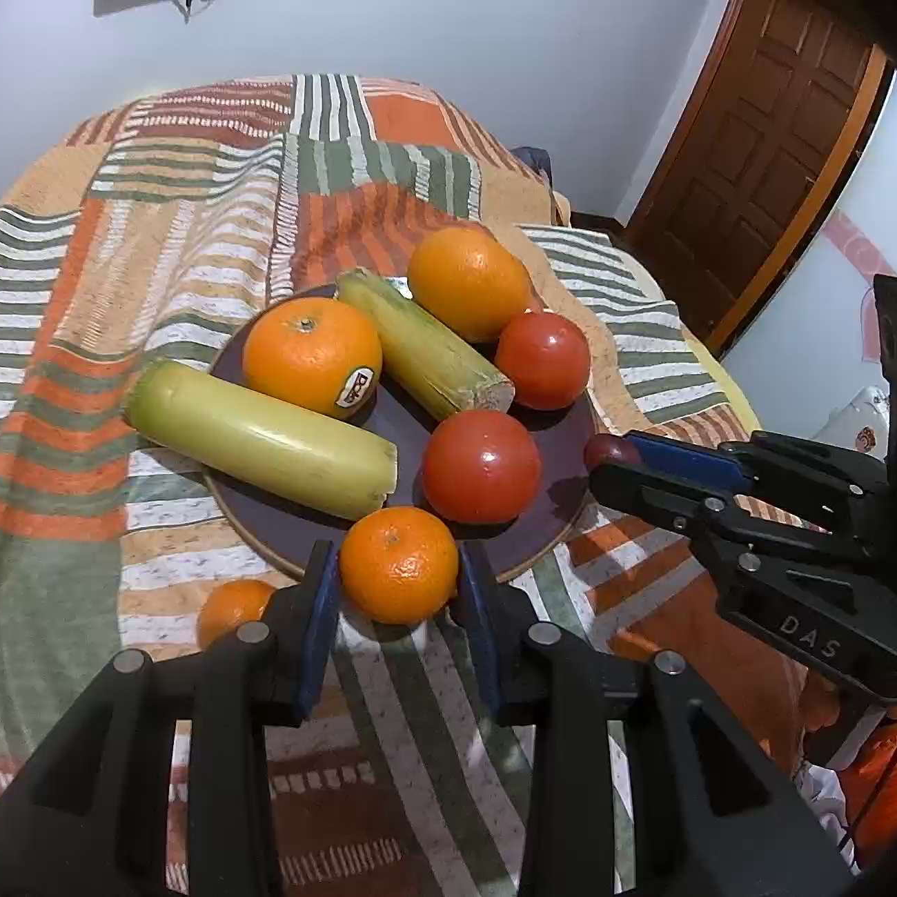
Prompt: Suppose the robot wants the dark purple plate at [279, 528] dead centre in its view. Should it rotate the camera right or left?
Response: left

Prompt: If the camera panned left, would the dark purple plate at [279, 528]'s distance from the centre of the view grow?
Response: no

